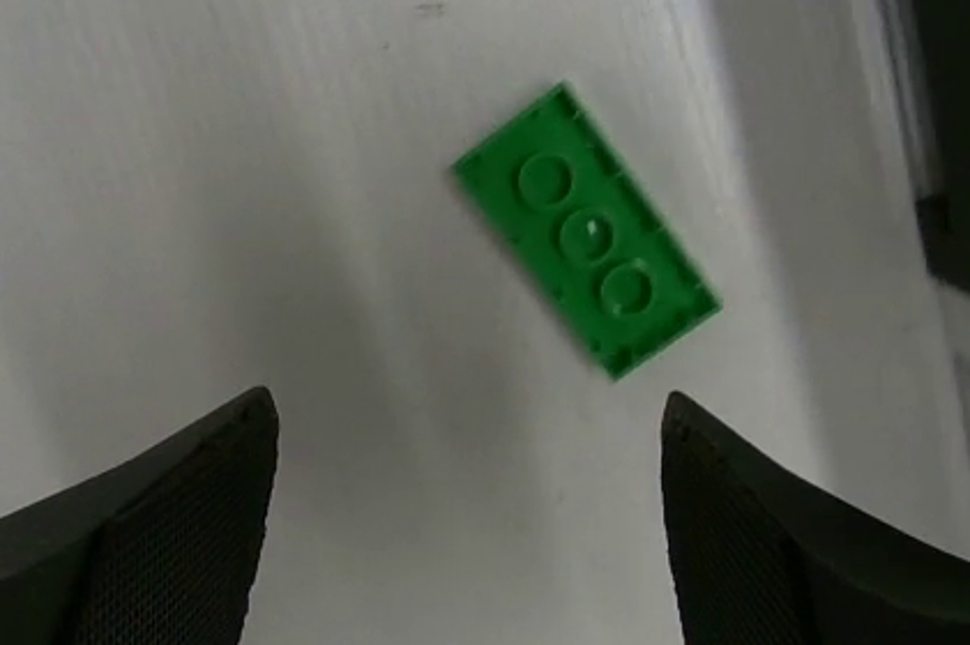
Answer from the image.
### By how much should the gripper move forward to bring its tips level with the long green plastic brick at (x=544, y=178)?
It's 0.072 m.

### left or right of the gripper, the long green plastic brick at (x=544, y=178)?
Easy: right.

